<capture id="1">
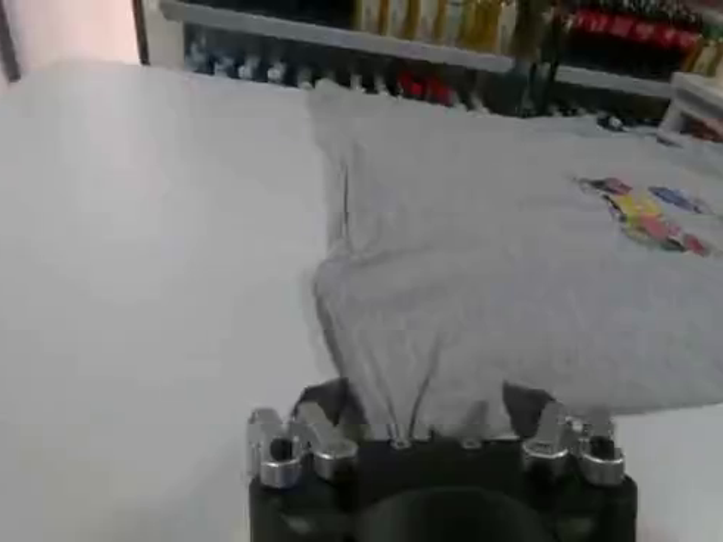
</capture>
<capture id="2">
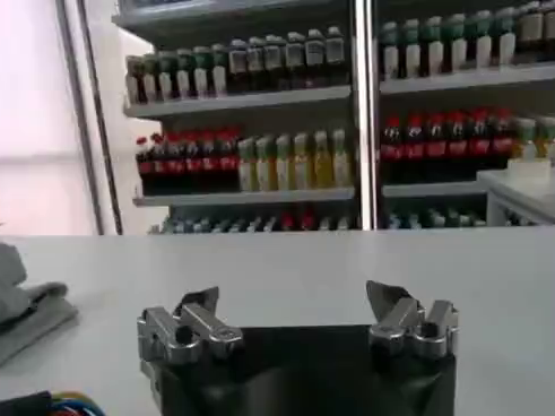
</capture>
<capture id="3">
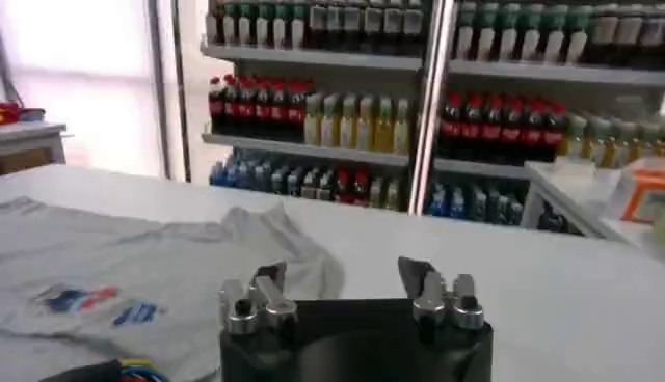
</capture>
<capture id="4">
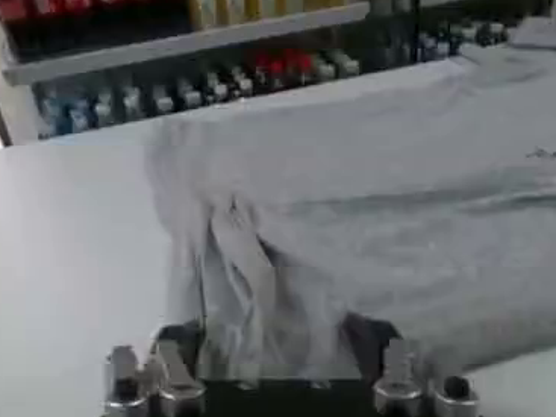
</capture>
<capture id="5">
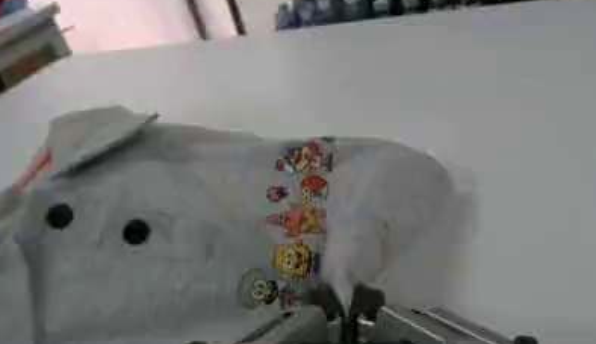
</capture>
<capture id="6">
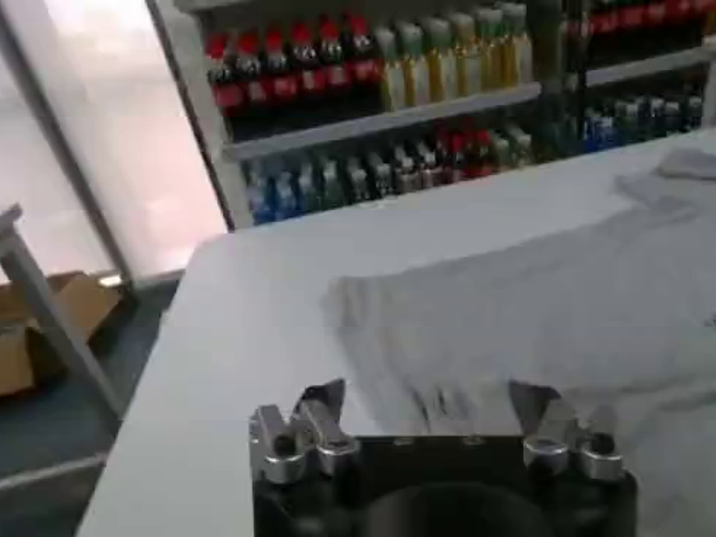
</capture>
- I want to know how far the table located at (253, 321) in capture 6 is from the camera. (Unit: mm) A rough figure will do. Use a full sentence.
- The range from the camera to the table located at (253, 321) in capture 6 is 459 mm.
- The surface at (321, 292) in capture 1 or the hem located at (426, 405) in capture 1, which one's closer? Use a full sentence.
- Looking at the hem located at (426, 405) in capture 1 and the surface at (321, 292) in capture 1, the camera sits closer to the hem located at (426, 405) in capture 1.
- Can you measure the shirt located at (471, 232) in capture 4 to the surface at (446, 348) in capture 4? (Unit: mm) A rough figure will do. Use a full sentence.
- The estimated distance from the surface at (446, 348) in capture 4 to the shirt located at (471, 232) in capture 4 is 85 mm.
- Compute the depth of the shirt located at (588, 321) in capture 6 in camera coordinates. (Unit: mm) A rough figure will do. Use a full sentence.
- The distance from the camera to the shirt located at (588, 321) in capture 6 is 358 mm.
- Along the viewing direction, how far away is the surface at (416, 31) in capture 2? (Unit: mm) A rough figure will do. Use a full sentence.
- The depth of the surface at (416, 31) in capture 2 is 1249 mm.
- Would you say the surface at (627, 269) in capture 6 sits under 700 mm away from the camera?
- Yes
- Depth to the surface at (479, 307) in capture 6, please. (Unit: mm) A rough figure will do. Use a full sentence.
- The camera is separated from the surface at (479, 307) in capture 6 by 405 mm.
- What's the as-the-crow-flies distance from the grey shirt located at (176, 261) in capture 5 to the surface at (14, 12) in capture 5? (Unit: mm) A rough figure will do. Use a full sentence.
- A string stretched from the grey shirt located at (176, 261) in capture 5 to the surface at (14, 12) in capture 5 would measure 1237 mm.
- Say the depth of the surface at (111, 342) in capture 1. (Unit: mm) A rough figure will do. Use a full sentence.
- The distance between the lens and the surface at (111, 342) in capture 1 is 244 mm.
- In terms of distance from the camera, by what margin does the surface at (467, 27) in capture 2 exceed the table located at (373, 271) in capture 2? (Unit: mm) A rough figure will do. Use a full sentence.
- The offset in depth of the surface at (467, 27) in capture 2 relative to the table located at (373, 271) in capture 2 is 757 mm.
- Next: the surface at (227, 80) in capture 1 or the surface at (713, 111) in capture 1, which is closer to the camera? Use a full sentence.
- Of the surface at (227, 80) in capture 1 and the surface at (713, 111) in capture 1, the lower depth value goes to the surface at (227, 80) in capture 1.
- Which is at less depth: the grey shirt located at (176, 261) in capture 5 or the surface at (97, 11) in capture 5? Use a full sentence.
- Between the surface at (97, 11) in capture 5 and the grey shirt located at (176, 261) in capture 5, the nearer to the camera turns out to be the grey shirt located at (176, 261) in capture 5.
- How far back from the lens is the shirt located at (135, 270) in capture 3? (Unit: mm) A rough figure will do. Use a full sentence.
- The z-distance from the camera to the shirt located at (135, 270) in capture 3 is 423 mm.
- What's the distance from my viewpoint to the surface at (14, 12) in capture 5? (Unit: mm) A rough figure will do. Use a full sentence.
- From the lens, the surface at (14, 12) in capture 5 is about 1252 mm away.
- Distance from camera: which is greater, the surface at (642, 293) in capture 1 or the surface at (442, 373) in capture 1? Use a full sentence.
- Between the surface at (642, 293) in capture 1 and the surface at (442, 373) in capture 1, the object deeper in the scene is the surface at (642, 293) in capture 1.
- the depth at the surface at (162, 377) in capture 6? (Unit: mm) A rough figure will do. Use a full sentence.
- Measured from the camera, the surface at (162, 377) in capture 6 is 413 mm away.
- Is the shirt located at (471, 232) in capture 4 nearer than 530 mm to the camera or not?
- Yes
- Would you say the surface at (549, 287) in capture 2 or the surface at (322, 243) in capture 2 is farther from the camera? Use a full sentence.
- Between the surface at (322, 243) in capture 2 and the surface at (549, 287) in capture 2, the one that lies farther from the camera is the surface at (322, 243) in capture 2.
